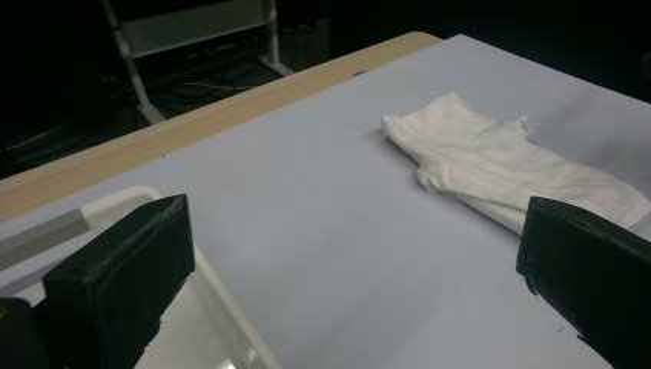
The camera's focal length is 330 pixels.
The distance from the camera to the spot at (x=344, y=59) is 607 millimeters.
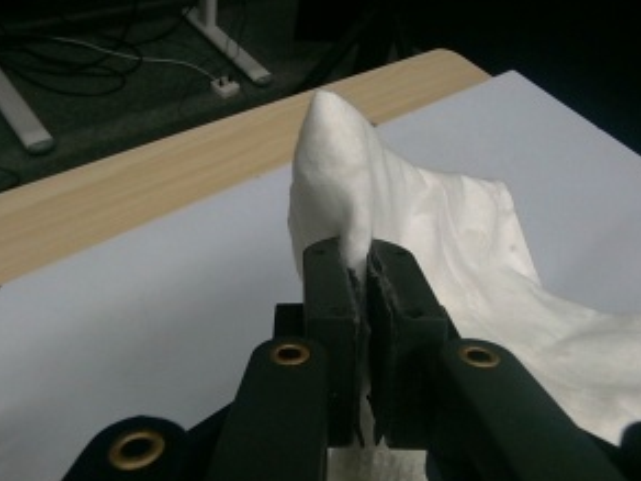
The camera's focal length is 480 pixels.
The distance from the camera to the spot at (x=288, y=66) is 1699 millimeters.
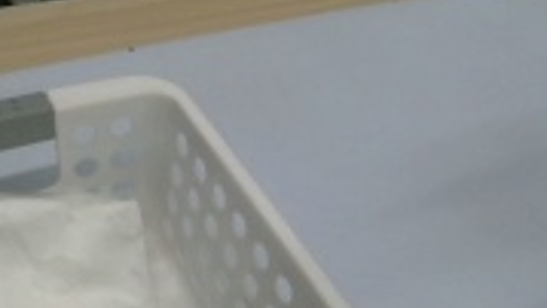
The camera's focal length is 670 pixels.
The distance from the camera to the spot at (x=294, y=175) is 333 millimeters.
